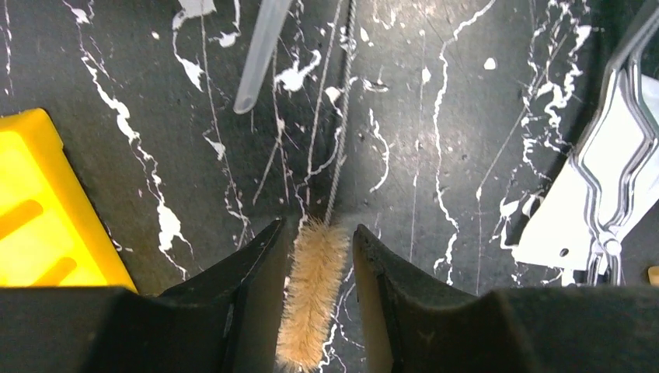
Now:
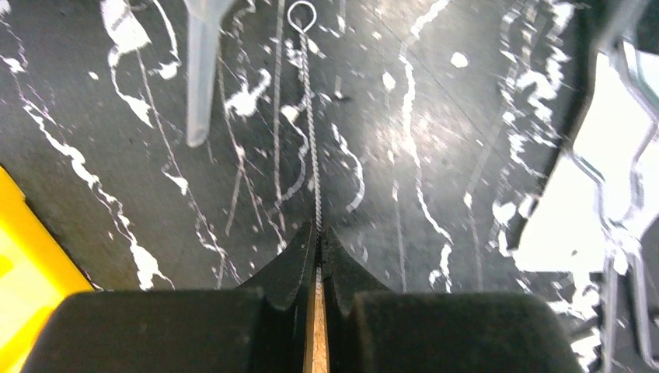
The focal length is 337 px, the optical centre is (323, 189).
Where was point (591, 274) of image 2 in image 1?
[575, 272]
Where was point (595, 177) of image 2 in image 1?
[592, 183]
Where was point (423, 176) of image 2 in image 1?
[443, 167]
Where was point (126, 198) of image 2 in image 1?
[162, 158]
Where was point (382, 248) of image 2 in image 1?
[396, 230]
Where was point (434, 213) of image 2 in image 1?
[447, 202]
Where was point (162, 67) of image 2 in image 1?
[222, 36]
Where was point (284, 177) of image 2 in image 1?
[317, 153]
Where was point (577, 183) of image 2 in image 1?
[576, 189]
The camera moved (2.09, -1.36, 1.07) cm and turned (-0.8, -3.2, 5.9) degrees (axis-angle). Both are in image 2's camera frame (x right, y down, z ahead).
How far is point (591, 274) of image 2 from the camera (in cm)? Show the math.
Same point in image 1: (575, 272)
Lens distortion: small
Without the rotation = (575, 272) rotated by (0.8, 3.2, -5.9) degrees = (612, 242)
Disparity in y = 242 - 274 = -32 px
Pixels from centre = 242 - 189 = 53 px
Depth = (focal length × move down - pixels from centre × move ahead) / disparity = (337 × (-1.36) - 53 × 1.07) / (-32) = (-458.32 - 56.71) / (-32) = -515.03 / (-32) = 16.1 cm
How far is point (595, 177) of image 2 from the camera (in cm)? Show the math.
Same point in image 1: (592, 183)
Lens distortion: small
Without the rotation = (592, 183) rotated by (0.8, 3.2, -5.9) degrees = (622, 148)
Disparity in y = 148 - 177 = -29 px
Pixels from centre = 148 - 189 = -41 px
Depth = (focal length × move down - pixels from centre × move ahead) / disparity = (337 × (-1.36) - (-41) × 1.07) / (-29) = (-458.32 - (-43.87)) / (-29) = -414.45 / (-29) = 14.3 cm
